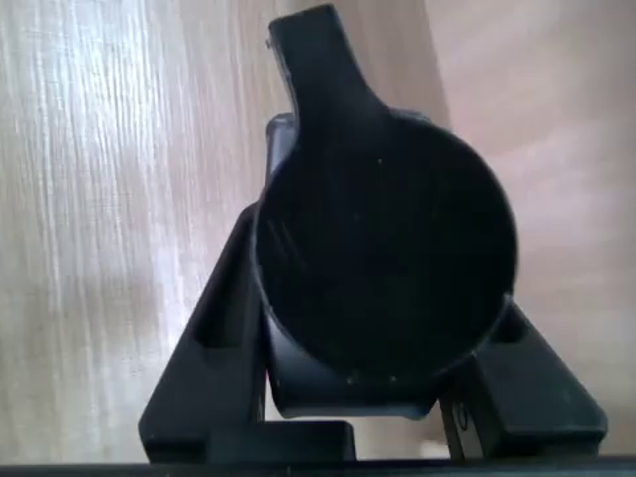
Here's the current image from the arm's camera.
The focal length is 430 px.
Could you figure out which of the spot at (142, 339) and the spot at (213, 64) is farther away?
The spot at (213, 64).
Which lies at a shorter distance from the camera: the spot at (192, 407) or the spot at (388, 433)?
The spot at (192, 407).
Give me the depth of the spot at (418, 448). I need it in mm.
Approx. 372 mm.
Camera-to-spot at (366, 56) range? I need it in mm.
Approx. 438 mm.
